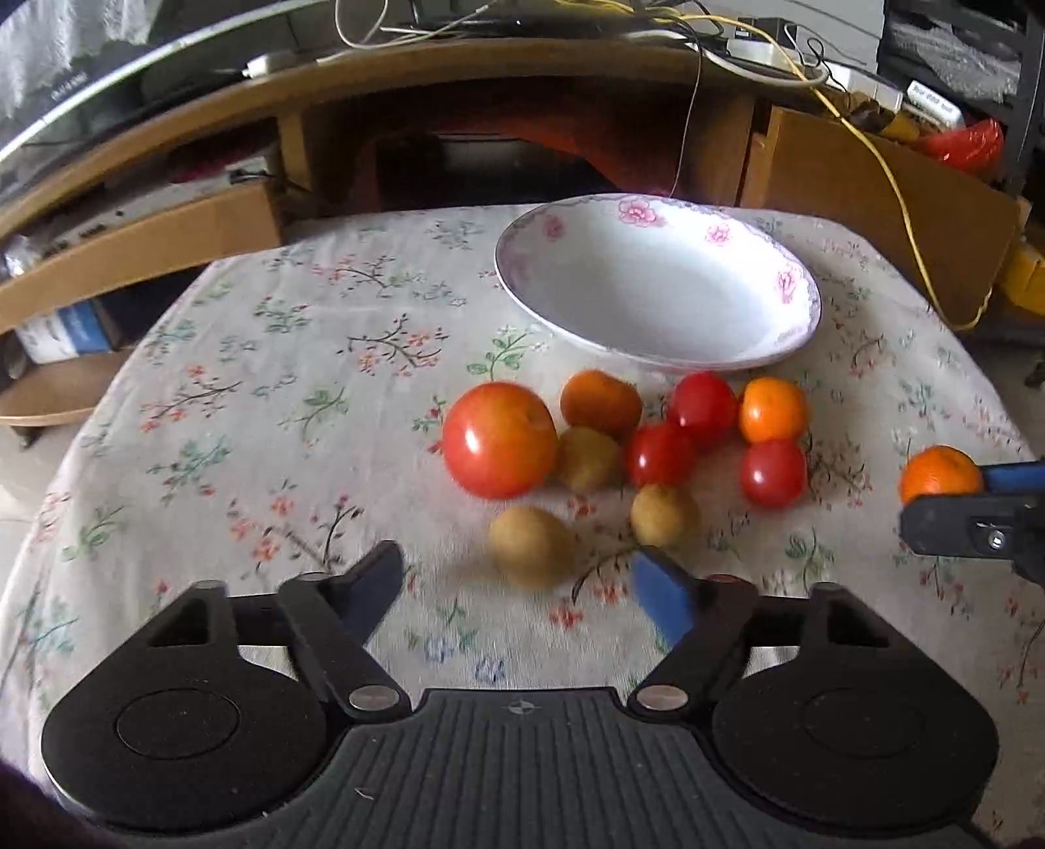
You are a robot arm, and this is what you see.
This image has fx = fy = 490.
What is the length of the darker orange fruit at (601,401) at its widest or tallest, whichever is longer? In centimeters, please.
3.4
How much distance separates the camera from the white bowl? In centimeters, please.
24.9
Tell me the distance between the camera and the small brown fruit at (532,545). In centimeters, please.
15.3
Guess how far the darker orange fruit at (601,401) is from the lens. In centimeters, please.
19.1
